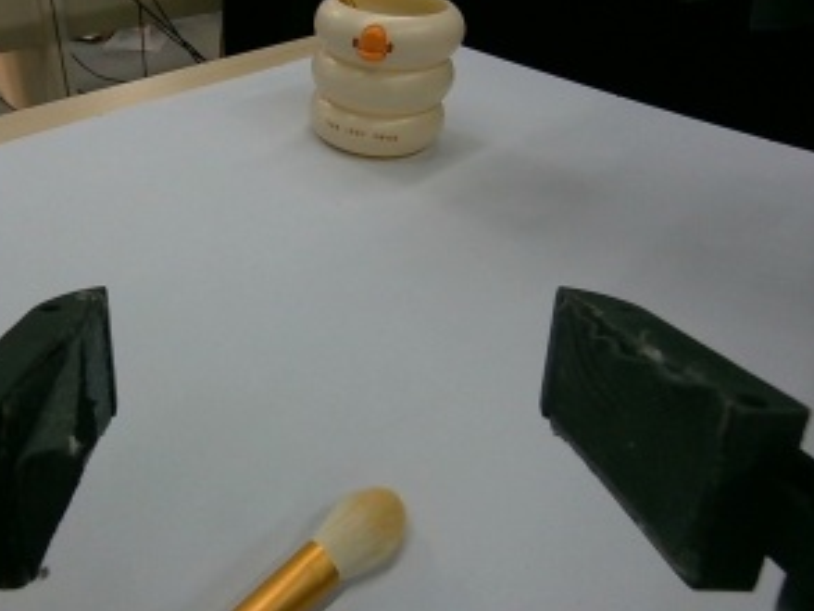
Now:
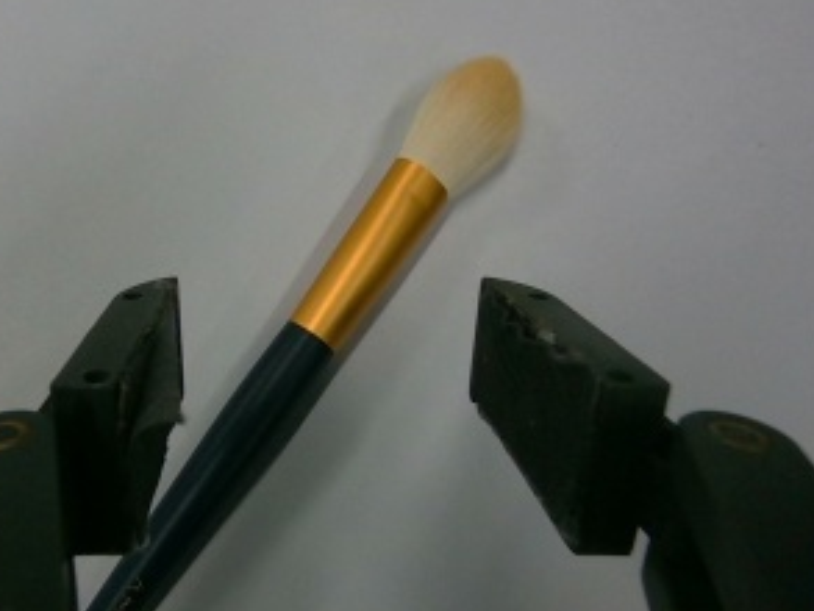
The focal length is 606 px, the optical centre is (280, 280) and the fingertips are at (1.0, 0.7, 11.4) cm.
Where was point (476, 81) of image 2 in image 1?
[371, 501]
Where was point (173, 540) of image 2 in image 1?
out of view
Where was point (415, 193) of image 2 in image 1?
[315, 568]
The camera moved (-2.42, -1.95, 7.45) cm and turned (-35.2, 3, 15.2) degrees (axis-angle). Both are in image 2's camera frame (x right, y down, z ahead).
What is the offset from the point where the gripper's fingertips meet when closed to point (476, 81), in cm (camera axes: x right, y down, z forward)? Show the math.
Match in image 1: (371, 501)
Lens distortion: small
Corrected for the turn = (371, 501) rotated by (35.2, -3, -15.2) degrees = (340, 93)
Disparity in x = 340 - 476 = -136 px
Pixels from centre = 340 - 280 = 60 px
Depth = (focal length × move right - pixels from centre × move ahead) / disparity = (606 × (-2.42) - 60 × 7.45) / (-136) = (-1466.52 - 447) / (-136) = -1913.52 / (-136) = 14.1 cm
Right of the camera = (x - centre x) × depth / focal length = (476 - 280) × 14.1 / 606 = 4.6 cm
Down from the camera = (y - centre y) × depth / focal length = (81 - 280) × 14.1 / 606 = -4.6 cm
From the fingertips = (right, down, depth) - fingertips = (4.6, -4.6, 14.1) - (1.0, 0.7, 11.4) = (3.6, -5.3, 2.7) cm
Between the fingers? no
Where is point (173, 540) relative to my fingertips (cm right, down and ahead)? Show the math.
Match in image 1: out of view, so can't triangulate
Depth by eye ≈ 12.7 cm
Right of the camera = (x - centre x) × depth / focal length = (173 - 280) × 12.7 / 606 = -2.2 cm
Down from the camera = (y - centre y) × depth / focal length = (540 - 280) × 12.7 / 606 = 5.4 cm
From the fingertips = (right, down, depth) - fingertips = (-2.2, 5.4, 12.7) - (1.0, 0.7, 11.4) = (-3.2, 4.7, 1.3) cm
Between the fingers? no
